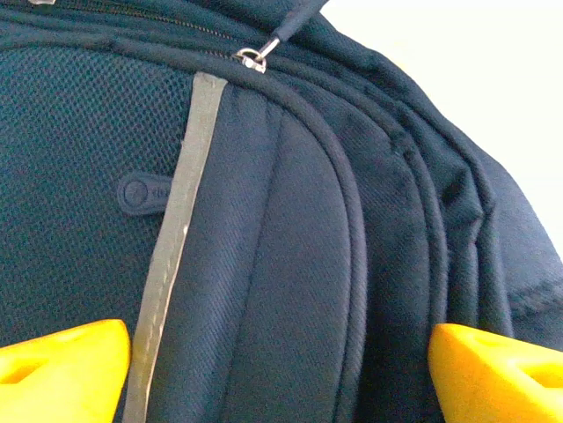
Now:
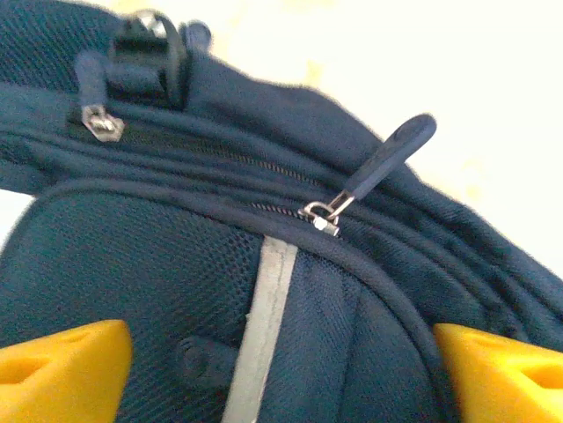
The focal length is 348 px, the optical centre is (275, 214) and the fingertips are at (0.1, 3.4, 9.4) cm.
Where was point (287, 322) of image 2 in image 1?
[216, 143]
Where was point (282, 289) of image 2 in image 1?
[212, 115]
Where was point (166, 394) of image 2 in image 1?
[111, 223]
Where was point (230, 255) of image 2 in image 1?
[166, 93]
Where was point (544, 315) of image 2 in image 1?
[437, 139]
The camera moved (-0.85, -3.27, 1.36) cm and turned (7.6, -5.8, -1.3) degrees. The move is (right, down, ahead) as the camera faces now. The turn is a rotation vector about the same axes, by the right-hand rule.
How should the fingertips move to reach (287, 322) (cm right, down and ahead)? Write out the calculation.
Match in image 1: (216, 143)
Lens distortion: small
Without the rotation = (216, 143) rotated by (-7.6, 5.8, 1.3) degrees = (254, 190)
Disparity in y = 190 − 322 = -132 px
Pixels from centre = 190 − 214 = -24 px
Depth = (focal length × move down − pixels from centre × move ahead) ÷ disparity = (348 × (-3.27) − (-24) × 1.36) ÷ (-132) = (-1137.96 − (-32.64)) ÷ (-132) = -1105.32 ÷ (-132) = 8.4 cm
Right of the camera = (x − centre x) × depth ÷ focal length = (287 − 275) × 8.4 ÷ 348 = 0.3 cm
Down from the camera = (y − centre y) × depth ÷ focal length = (322 − 214) × 8.4 ÷ 348 = 2.6 cm
Offset = (right, down, depth) − fingertips = (0.3, 2.6, 8.4) − (0.1, 3.4, 9.4) = (0.2, -0.8, -1.0) cm
Between the fingers? maybe
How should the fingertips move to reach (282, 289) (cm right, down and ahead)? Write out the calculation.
Match in image 1: (212, 115)
Lens distortion: small
Without the rotation = (212, 115) rotated by (-7.6, 5.8, 1.3) degrees = (251, 163)
Disparity in y = 163 − 289 = -126 px
Pixels from centre = 163 − 214 = -51 px
Depth = (focal length × move down − pixels from centre × move ahead) ÷ disparity = (348 × (-3.27) − (-51) × 1.36) ÷ (-126) = (-1137.96 − (-69.36)) ÷ (-126) = -1068.6 ÷ (-126) = 8.5 cm
Right of the camera = (x − centre x) × depth ÷ focal length = (282 − 275) × 8.5 ÷ 348 = 0.2 cm
Down from the camera = (y − centre y) × depth ÷ focal length = (289 − 214) × 8.5 ÷ 348 = 1.8 cm
Offset = (right, down, depth) − fingertips = (0.2, 1.8, 8.5) − (0.1, 3.4, 9.4) = (0.1, -1.6, -0.9) cm
Between the fingers? no
